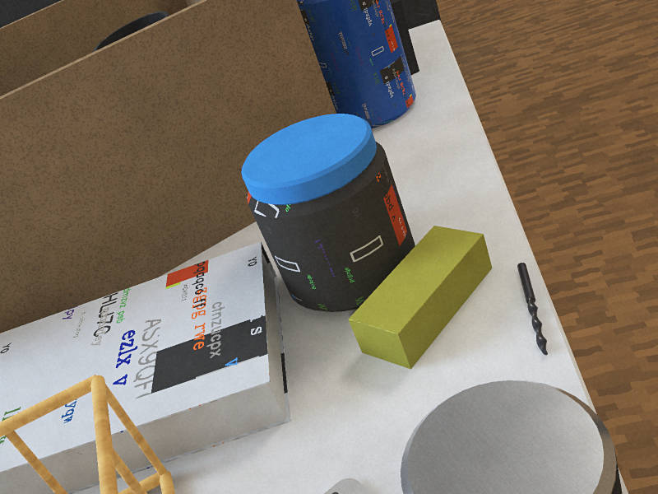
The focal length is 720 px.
depth at the block at (421, 295): 394 millimeters.
sensor-to-spot at (305, 61) distance: 549 millimeters.
depth excess of the spot at (595, 306) over the jar at (327, 210): 989 millimeters.
the spot at (49, 244) depth estimate: 511 millimeters.
the block at (421, 295) / the jar at (327, 210) distance: 70 millimeters.
the spot at (238, 216) depth (from camera): 571 millimeters.
the spot at (364, 267) depth estimate: 426 millimeters.
